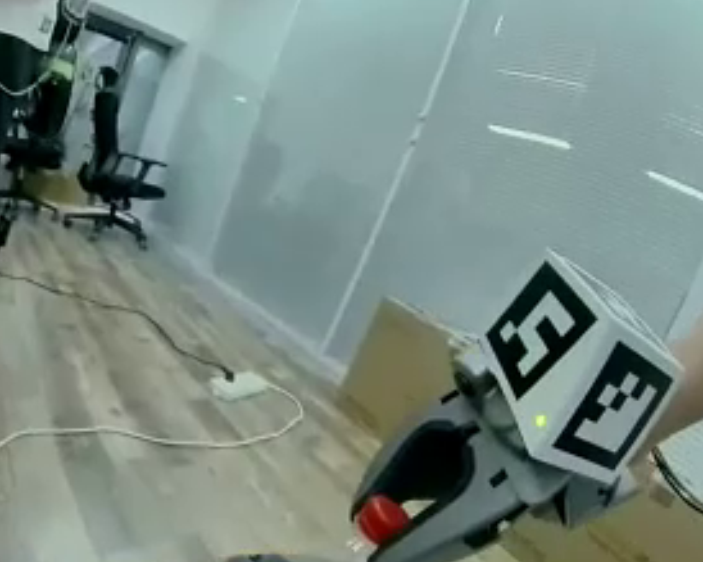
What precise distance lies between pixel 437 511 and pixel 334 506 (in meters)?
0.79

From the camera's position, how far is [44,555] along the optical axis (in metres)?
0.37

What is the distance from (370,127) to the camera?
75.46 inches

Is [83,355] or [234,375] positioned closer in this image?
[83,355]

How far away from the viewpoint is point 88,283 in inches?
59.16

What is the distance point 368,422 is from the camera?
1.36m

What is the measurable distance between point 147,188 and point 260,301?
4.083 ft

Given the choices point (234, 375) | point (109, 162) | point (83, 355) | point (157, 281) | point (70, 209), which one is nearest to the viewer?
point (83, 355)

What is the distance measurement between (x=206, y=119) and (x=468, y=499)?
315.4cm

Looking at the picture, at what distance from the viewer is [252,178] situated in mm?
2381

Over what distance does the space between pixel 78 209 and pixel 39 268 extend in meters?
1.47

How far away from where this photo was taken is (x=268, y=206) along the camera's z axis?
225.8cm

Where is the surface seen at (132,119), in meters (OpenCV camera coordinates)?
(-1.964, -1.642, 3.289)

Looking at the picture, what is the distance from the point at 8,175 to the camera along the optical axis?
2.21 metres

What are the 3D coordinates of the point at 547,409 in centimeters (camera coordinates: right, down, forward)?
(8.7, 5.1, 16.1)

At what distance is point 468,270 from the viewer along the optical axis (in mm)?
1554

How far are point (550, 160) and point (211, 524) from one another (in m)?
1.58

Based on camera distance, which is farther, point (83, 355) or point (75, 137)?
point (75, 137)

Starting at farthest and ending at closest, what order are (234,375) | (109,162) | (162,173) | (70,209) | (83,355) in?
(162,173) > (70,209) > (109,162) > (234,375) > (83,355)

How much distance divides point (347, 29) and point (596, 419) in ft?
7.96

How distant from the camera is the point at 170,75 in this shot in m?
3.30

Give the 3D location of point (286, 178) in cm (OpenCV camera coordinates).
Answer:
(-35.0, -58.6, 220.2)

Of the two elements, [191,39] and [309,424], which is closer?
[309,424]
